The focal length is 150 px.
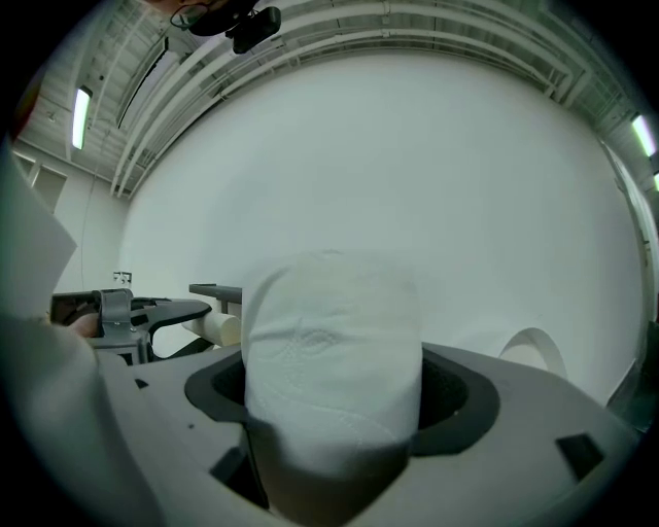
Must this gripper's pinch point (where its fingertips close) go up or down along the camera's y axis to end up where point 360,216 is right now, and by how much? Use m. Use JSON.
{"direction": "up", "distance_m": 0.162}

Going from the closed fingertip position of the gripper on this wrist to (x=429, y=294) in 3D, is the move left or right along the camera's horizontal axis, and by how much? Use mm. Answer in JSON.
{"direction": "right", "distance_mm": 206}

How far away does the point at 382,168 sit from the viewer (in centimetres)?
34.8

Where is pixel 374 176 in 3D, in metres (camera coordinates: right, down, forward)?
(0.106, -0.219, 0.351)

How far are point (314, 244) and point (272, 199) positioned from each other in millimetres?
204

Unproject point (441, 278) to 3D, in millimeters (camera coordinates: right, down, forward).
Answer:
(224, 29, 280)

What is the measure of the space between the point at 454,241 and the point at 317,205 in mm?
329

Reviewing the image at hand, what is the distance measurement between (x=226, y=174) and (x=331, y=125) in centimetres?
45.6

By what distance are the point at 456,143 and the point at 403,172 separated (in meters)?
0.220

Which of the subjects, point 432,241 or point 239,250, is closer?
point 432,241

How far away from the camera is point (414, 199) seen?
1.041 feet

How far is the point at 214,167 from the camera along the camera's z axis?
564 mm

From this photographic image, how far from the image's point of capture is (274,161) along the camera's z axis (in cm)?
44.8

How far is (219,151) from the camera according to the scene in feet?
1.926

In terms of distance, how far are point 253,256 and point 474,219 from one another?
562 millimetres

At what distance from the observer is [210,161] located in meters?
0.597

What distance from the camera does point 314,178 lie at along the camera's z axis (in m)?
0.392

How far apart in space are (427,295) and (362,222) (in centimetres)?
20.8

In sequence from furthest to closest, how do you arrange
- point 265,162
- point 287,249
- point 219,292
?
1. point 265,162
2. point 287,249
3. point 219,292

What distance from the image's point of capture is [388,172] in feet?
1.124

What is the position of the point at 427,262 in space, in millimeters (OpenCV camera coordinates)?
(199, -3, 292)

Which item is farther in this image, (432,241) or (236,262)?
(236,262)

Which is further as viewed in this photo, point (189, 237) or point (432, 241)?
point (189, 237)

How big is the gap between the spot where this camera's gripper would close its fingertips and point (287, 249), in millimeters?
303

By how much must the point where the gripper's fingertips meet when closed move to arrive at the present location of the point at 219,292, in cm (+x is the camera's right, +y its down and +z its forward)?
(-23.3, 0.8, 18.1)

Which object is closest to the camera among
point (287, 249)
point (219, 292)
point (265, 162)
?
point (219, 292)

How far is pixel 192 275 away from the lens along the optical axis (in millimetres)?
480
